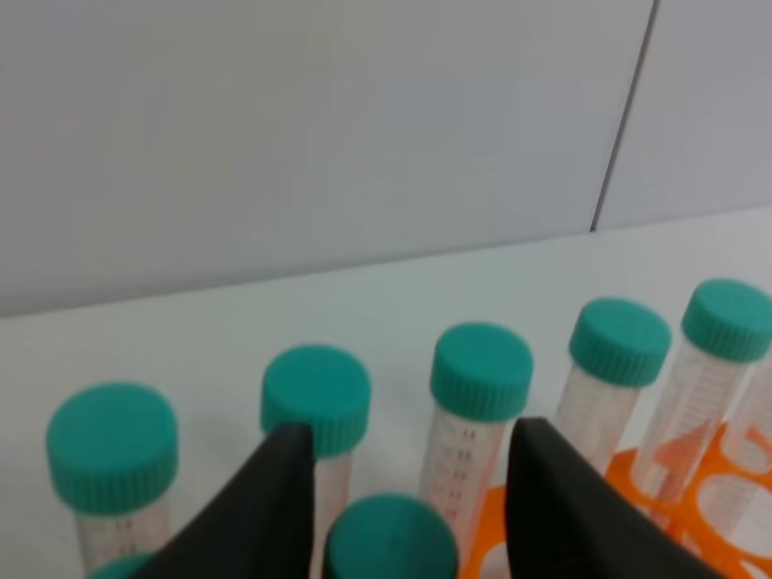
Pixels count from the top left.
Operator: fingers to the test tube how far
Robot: 3.4 cm
